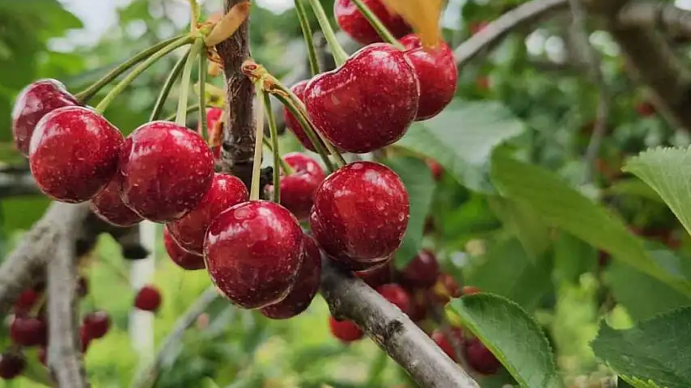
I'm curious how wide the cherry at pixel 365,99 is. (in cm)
2.4 centimeters.
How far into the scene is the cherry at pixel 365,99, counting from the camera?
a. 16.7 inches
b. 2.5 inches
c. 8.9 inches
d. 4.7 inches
c
